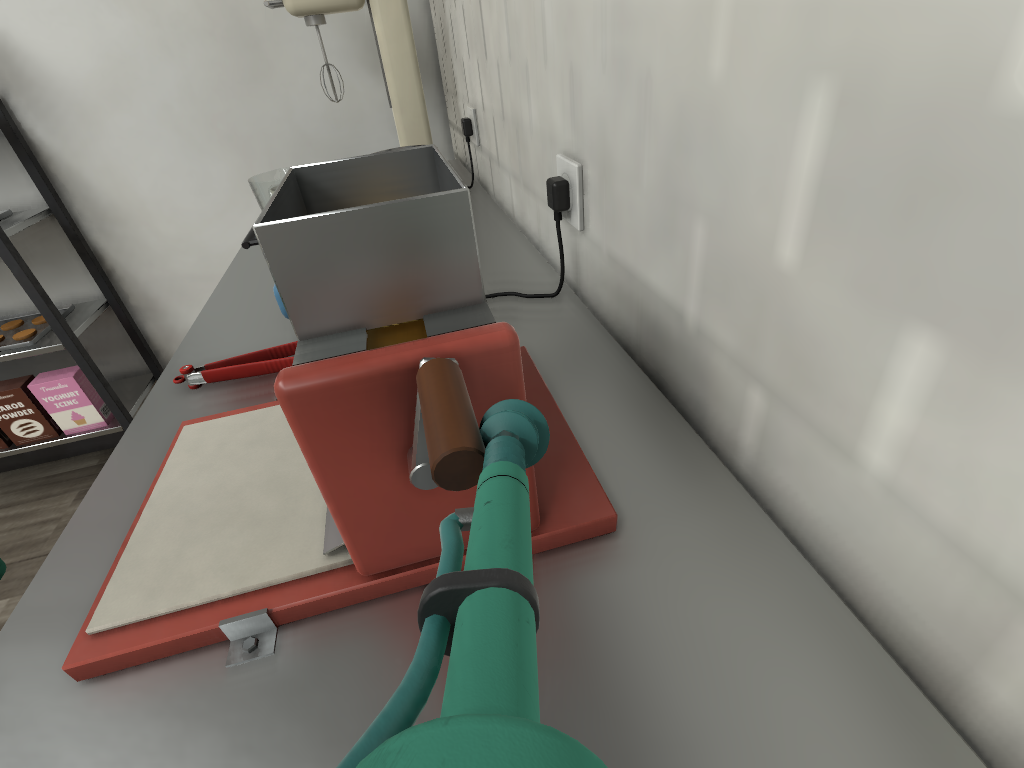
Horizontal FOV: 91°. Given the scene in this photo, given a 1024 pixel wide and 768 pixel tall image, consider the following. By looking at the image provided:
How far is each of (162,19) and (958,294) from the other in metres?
1.98

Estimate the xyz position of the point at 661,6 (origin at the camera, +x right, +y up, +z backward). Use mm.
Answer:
(116, 293, -392)

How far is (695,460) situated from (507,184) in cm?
80.4

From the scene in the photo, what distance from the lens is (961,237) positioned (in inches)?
8.56

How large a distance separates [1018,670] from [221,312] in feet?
3.25

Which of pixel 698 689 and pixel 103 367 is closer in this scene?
pixel 698 689

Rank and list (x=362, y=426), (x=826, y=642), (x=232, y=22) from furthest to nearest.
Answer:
(x=232, y=22), (x=826, y=642), (x=362, y=426)

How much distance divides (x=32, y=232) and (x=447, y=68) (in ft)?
4.74

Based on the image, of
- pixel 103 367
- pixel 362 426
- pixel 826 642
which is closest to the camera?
pixel 362 426

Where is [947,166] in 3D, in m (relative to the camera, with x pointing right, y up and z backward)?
(0.187, 0.093, -0.216)

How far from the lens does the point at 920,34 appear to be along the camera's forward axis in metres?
0.21

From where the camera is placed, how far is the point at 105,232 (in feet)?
5.54

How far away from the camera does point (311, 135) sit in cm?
168.0

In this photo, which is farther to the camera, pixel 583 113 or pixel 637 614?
pixel 583 113

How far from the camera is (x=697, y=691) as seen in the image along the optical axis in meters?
0.30

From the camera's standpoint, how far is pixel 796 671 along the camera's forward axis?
0.31m

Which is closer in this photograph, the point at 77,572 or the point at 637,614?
the point at 637,614

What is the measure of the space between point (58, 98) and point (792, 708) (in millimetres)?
2164

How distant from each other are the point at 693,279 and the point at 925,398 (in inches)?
8.45

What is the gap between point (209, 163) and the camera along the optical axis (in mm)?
1654

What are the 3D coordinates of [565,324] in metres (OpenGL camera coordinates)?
(0.073, 0.081, -0.691)

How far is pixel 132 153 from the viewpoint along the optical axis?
62.65 inches

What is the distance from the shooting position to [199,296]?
1868 mm
